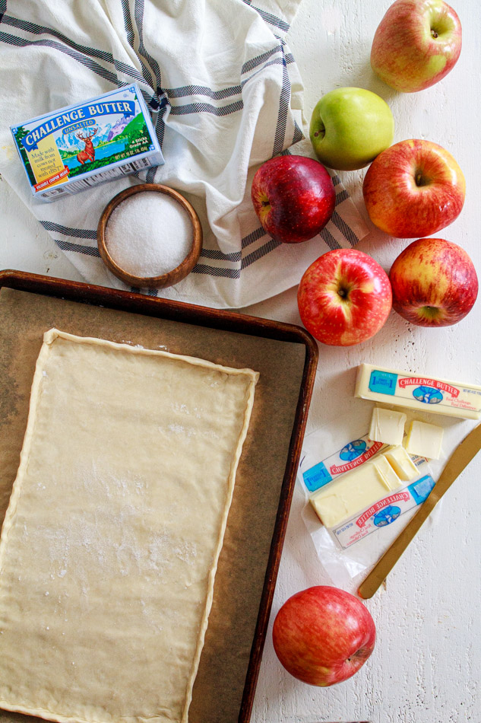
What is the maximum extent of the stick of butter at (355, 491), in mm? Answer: 81
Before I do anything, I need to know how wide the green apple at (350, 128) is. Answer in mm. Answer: 74
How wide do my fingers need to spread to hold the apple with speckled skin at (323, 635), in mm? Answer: 85
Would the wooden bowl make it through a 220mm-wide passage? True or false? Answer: true
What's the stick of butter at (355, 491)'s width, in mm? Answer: 35
